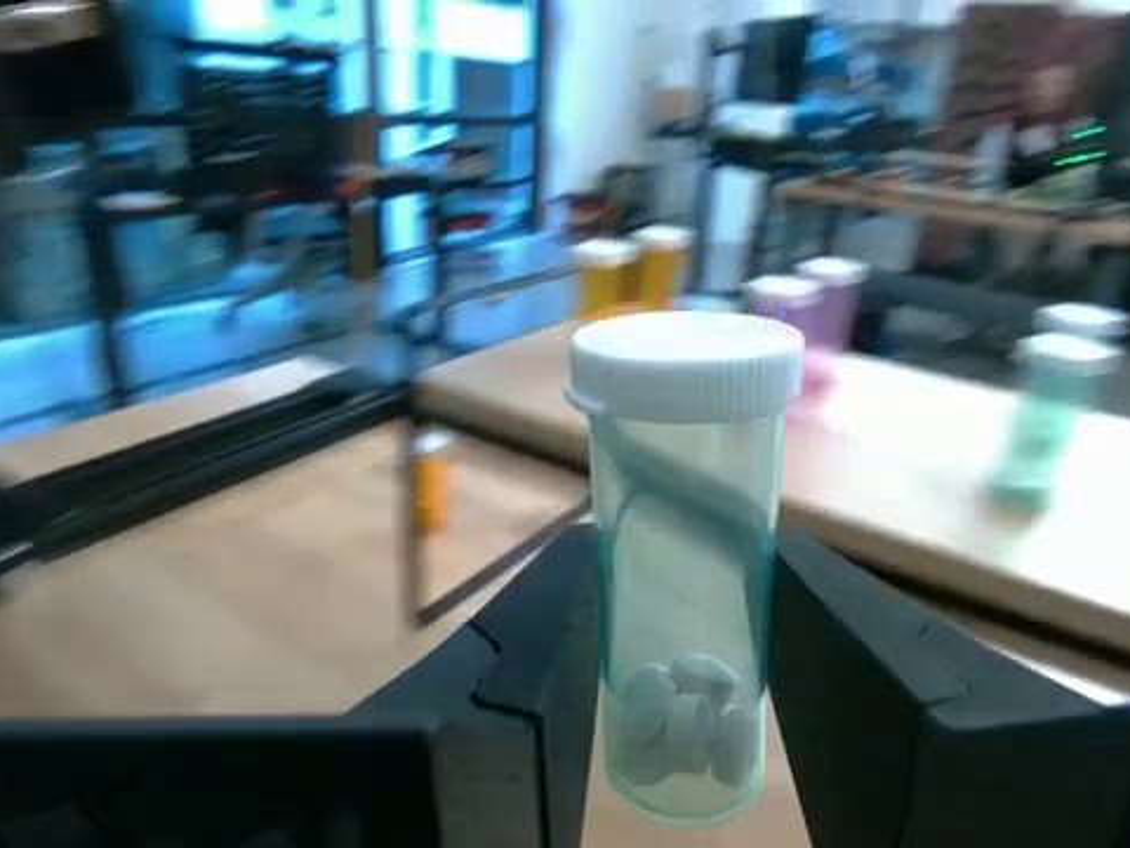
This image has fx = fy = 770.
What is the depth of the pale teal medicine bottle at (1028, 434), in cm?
28.3
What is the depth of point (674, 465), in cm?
8.5
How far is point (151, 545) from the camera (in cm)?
48.1
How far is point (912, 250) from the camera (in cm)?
346.4
